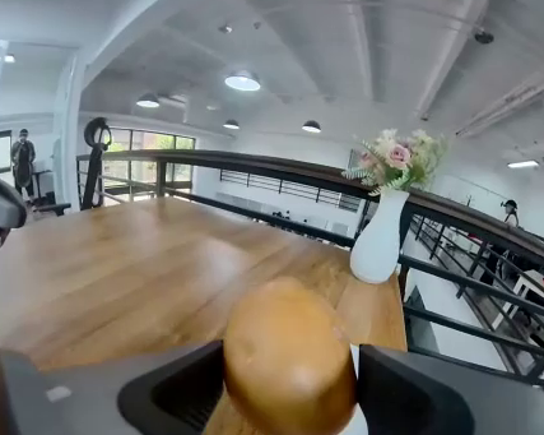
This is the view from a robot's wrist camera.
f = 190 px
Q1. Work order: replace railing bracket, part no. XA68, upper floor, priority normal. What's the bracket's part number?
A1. The bracket's part number is XA68.

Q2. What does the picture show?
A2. A gripper holds a round orange-brown object over a wooden table, with a white vase of flowers beside a dark railing in a bright, high-ceilinged space.

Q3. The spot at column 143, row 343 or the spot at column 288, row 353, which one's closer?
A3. the spot at column 288, row 353

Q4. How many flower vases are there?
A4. Just one

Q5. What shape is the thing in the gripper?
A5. Round

